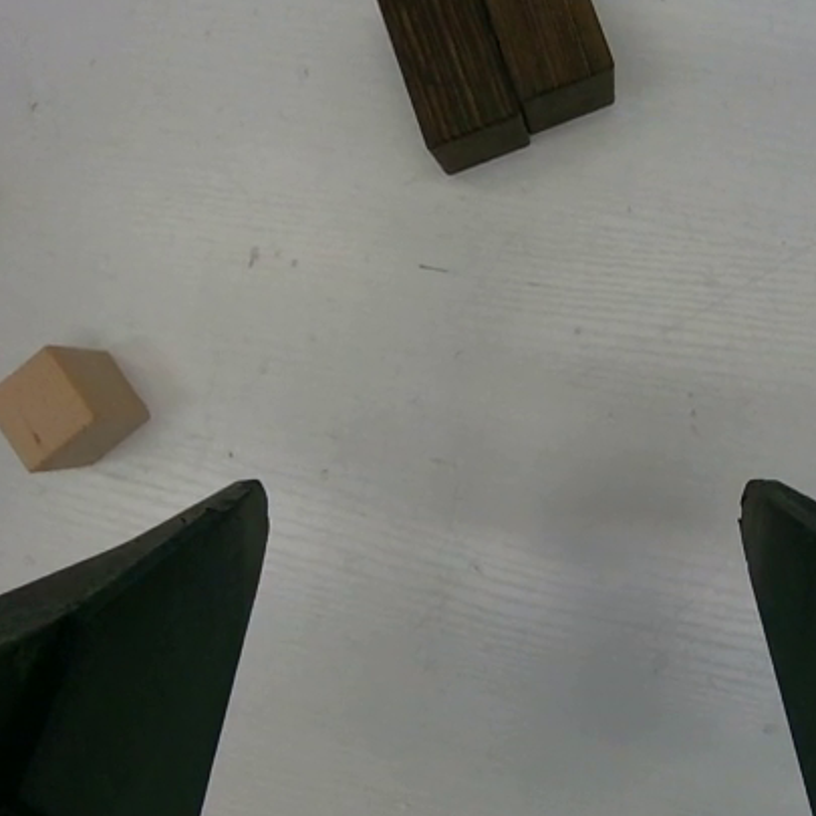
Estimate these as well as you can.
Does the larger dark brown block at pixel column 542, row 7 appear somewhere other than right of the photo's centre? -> no
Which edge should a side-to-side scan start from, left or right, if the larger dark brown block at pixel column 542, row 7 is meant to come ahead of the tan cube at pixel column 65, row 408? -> right
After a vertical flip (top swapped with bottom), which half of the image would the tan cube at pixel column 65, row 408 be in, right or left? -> left
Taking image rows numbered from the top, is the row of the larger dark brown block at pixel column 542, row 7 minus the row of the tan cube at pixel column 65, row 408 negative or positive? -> negative
